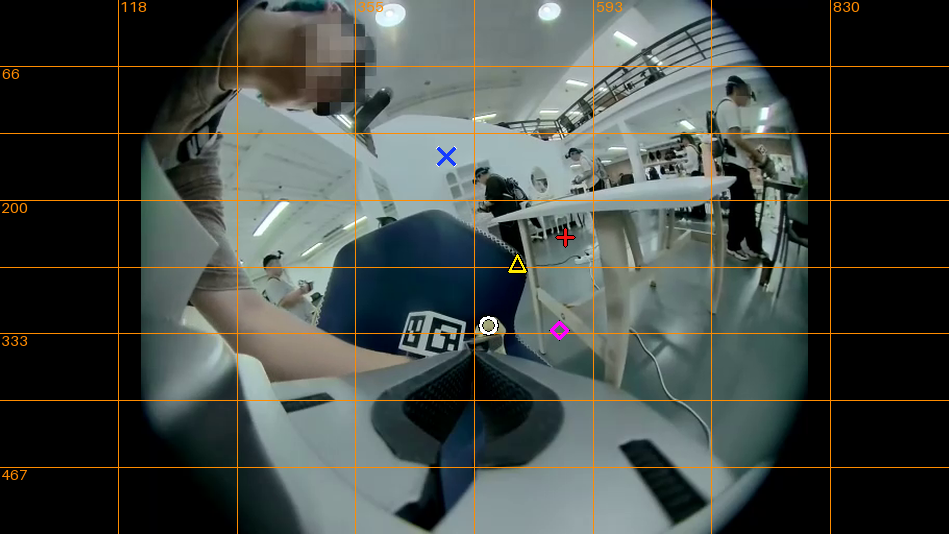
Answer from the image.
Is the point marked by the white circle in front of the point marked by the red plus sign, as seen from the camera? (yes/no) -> Yes.
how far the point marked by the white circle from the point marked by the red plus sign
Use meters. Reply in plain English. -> The estimated distance from the point marked by the red plus sign to the point marked by the white circle is 3.09 m.
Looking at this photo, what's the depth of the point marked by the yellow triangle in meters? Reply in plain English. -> From the look of it, the point marked by the yellow triangle is 0.33 m from the camera.
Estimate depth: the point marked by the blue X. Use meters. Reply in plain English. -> The estimated depth of the point marked by the blue X from the camera is 2.64 m.
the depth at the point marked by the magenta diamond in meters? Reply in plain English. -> The point marked by the magenta diamond sits 0.93 m from the camera.
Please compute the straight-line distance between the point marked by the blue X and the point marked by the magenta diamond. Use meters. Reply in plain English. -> The point marked by the blue X and the point marked by the magenta diamond sit about 3.30 m from each other.
